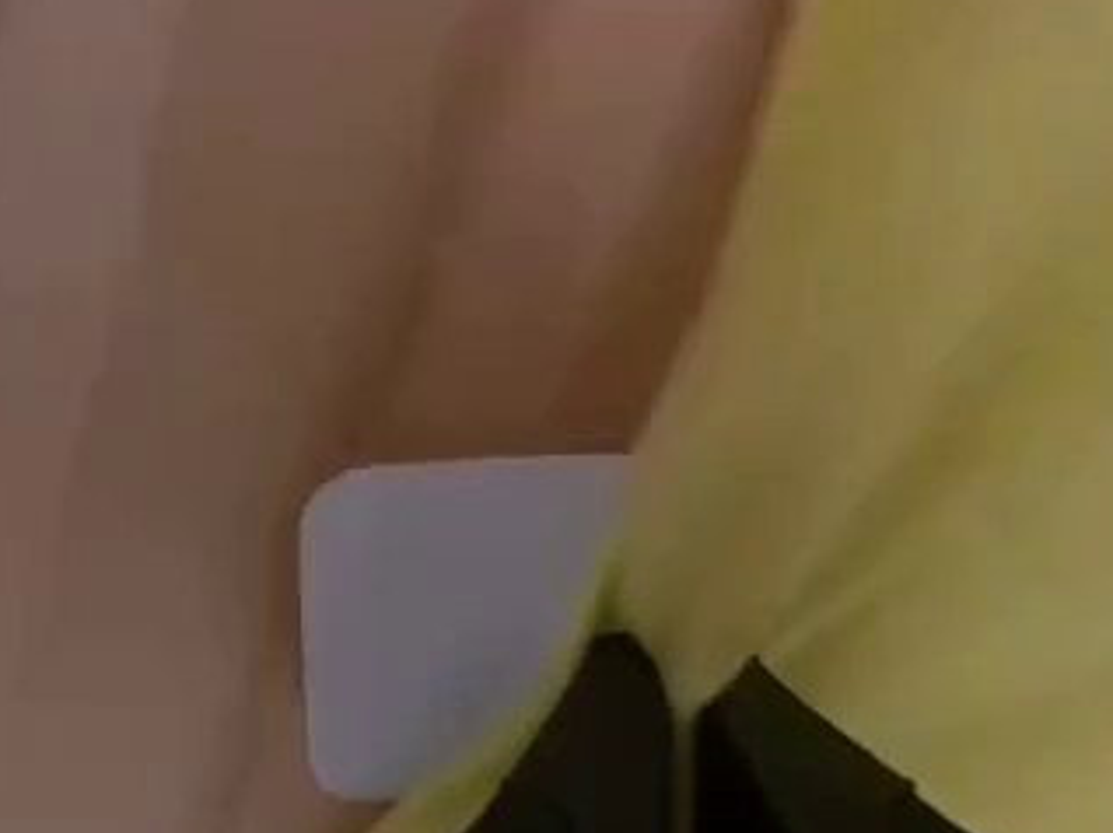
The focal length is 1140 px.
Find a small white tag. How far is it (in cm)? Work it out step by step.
Position in the image: (449, 610)
Edges: (463, 460), (463, 754)
Apparent size = 754 - 460 = 294 px
True size ≈ 2.8 cm
Depth = focal length × true size / apparent size = 1140 × 2.8 / 294 = 10.9 cm
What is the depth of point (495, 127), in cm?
9.3
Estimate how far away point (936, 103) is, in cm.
9.9
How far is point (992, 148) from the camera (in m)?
0.101
